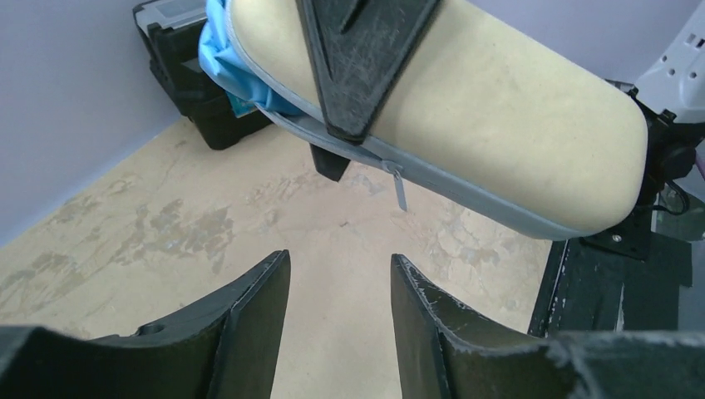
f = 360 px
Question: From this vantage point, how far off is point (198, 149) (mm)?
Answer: 648 millimeters

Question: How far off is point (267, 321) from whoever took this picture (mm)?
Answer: 111 millimeters

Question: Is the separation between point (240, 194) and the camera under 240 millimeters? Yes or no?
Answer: no

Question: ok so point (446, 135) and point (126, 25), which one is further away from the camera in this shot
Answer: point (126, 25)

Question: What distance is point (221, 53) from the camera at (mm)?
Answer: 136 millimeters

